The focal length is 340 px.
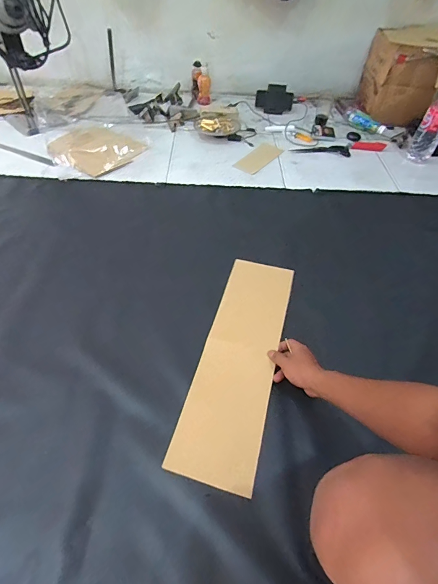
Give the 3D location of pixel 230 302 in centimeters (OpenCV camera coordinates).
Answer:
(2.7, 2.5, 78.7)

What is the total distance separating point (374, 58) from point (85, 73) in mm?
1249

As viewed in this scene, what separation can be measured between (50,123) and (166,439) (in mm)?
1216

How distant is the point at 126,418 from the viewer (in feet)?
2.011

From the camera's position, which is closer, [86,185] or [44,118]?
[86,185]

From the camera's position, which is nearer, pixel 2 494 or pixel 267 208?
pixel 2 494

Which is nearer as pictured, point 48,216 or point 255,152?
point 48,216

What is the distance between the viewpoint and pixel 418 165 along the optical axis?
4.316ft

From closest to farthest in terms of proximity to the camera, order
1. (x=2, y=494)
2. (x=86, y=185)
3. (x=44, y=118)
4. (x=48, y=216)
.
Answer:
(x=2, y=494), (x=48, y=216), (x=86, y=185), (x=44, y=118)

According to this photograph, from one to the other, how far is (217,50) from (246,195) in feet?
2.756

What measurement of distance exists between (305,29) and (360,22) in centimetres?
21.9

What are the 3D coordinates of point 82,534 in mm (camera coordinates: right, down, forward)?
(-209, 371, 512)

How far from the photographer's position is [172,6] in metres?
1.362

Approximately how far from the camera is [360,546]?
0.663ft

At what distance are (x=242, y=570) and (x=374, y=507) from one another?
38.2 centimetres

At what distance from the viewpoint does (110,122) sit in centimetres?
132.0

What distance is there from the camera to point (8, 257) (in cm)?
85.8

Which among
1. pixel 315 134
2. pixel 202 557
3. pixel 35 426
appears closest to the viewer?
pixel 202 557

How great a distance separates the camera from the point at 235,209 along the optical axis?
1061 mm

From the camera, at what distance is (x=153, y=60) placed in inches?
59.17

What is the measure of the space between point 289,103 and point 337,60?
0.952 ft

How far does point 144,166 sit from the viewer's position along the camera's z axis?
1.170m

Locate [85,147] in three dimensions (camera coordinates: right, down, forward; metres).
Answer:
(-0.426, -0.462, 1.073)
